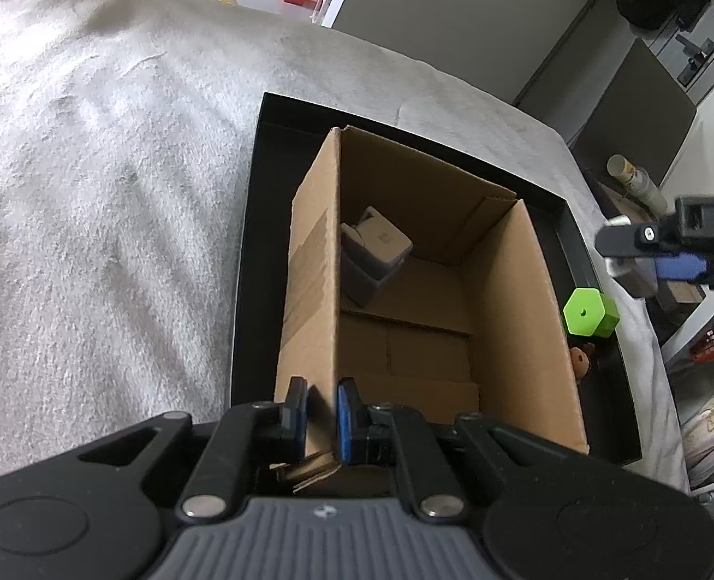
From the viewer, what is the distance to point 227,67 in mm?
438

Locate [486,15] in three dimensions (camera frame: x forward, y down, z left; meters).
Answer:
(1.358, -1.146, -0.571)

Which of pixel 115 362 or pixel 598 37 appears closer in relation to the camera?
pixel 115 362

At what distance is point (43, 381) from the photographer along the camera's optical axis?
184mm

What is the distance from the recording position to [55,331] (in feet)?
0.661

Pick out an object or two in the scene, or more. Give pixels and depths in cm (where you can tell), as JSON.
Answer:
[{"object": "open cardboard box", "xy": [519, 319], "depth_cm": 26.6}, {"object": "black tray", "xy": [248, 252]}, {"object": "green hexagonal block", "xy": [589, 313], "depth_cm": 39.7}, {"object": "grey-and-white block", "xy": [373, 252], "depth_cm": 26.3}]

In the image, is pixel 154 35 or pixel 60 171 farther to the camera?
pixel 154 35

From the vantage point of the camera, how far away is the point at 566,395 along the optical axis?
0.210 meters

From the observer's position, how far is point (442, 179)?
280 millimetres

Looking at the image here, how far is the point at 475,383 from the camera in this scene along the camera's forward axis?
29.6 centimetres

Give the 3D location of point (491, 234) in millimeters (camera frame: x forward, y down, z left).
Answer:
(316, -45, -109)

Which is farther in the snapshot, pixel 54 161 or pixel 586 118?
pixel 586 118

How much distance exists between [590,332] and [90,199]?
1.618 feet

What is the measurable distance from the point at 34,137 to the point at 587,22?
194.7cm

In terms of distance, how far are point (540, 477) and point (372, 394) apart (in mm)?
191

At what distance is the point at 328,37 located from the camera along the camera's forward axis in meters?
0.596

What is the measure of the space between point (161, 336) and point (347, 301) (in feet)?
0.428

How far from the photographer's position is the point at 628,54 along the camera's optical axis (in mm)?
700
